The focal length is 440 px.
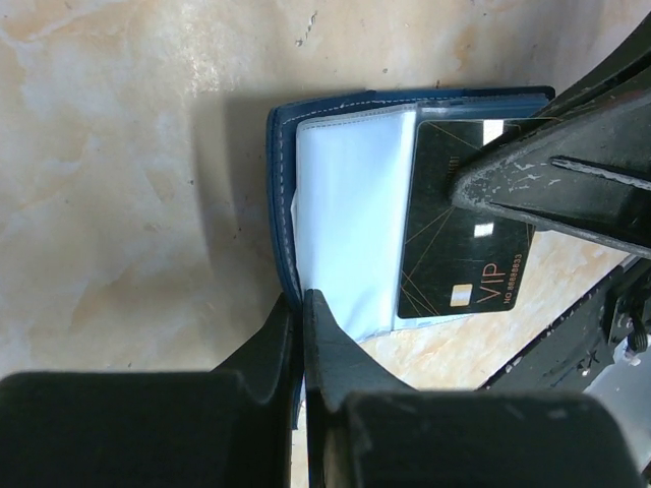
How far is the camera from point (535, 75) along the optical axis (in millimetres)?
205

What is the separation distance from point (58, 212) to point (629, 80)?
0.588ft

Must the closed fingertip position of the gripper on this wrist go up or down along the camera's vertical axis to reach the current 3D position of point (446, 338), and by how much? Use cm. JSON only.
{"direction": "down", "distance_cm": 3.1}

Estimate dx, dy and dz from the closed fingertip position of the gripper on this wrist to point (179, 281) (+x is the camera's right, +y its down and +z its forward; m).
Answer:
(-0.036, -0.008, -0.018)

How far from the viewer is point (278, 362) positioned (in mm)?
87

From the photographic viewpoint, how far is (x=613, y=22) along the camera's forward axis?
23.1 centimetres

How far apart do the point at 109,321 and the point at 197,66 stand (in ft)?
0.245

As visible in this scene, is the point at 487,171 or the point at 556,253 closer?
the point at 487,171

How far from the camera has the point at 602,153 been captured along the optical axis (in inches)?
6.22

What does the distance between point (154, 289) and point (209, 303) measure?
2.0 cm

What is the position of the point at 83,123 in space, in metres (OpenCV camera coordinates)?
(-0.058, -0.029, 0.101)

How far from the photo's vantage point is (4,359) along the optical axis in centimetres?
10.8

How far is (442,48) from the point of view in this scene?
0.538 feet

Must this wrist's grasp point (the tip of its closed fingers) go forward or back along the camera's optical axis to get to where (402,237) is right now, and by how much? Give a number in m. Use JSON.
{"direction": "forward", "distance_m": 0.019}

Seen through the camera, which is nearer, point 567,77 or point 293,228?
point 293,228

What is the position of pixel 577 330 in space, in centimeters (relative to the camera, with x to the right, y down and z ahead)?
(19.8, 6.9, 35.5)

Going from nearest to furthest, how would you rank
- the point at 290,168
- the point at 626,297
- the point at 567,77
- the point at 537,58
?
1. the point at 290,168
2. the point at 537,58
3. the point at 567,77
4. the point at 626,297

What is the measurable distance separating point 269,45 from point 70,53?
51 mm

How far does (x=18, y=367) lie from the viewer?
0.110 meters

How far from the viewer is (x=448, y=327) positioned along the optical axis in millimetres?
238

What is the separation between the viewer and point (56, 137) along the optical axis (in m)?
0.099

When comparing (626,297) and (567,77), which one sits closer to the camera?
(567,77)

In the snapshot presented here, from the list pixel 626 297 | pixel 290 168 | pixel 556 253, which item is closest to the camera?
pixel 290 168

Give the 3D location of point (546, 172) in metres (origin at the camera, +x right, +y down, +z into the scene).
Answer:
(0.079, -0.026, 0.161)

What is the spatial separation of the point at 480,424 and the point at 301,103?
10.8 cm

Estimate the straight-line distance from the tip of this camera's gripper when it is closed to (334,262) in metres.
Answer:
0.017

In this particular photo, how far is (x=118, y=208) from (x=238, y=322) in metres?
0.058
